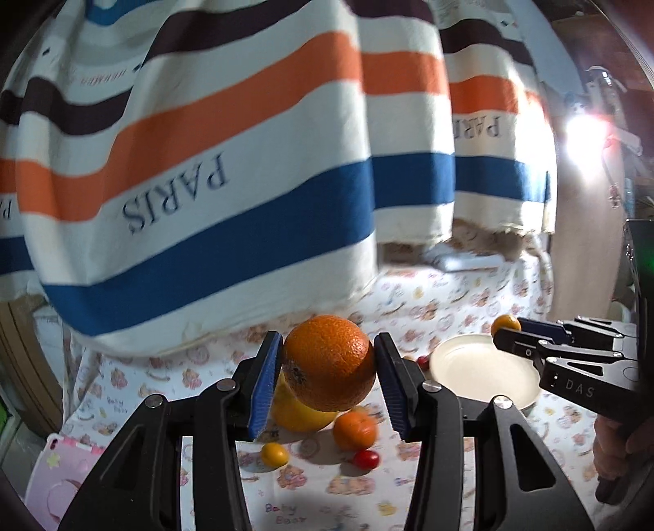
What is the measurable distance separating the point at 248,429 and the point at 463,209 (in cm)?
44.3

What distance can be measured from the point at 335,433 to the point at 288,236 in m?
0.209

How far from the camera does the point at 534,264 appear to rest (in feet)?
1.385

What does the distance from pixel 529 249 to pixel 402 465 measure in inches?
21.55

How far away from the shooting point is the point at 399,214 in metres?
0.285

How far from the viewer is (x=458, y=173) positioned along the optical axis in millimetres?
366

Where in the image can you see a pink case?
(61, 482)

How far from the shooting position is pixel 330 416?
244mm

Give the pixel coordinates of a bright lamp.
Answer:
(585, 135)

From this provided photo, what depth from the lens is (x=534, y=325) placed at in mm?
157

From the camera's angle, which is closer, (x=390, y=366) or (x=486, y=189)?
(x=390, y=366)

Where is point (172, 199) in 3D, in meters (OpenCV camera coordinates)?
(-0.158, -0.075, 0.216)

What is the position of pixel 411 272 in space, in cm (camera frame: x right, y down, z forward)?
(12.9, -0.1, 36.4)

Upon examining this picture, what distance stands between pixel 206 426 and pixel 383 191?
28.1 centimetres

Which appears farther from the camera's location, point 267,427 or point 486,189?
point 486,189

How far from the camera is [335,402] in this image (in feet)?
0.341

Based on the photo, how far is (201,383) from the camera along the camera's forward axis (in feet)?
1.018

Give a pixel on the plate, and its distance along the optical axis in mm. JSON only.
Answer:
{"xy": [478, 370], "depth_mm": 322}

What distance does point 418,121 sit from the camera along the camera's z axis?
0.238m

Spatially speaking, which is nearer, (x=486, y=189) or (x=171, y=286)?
(x=171, y=286)
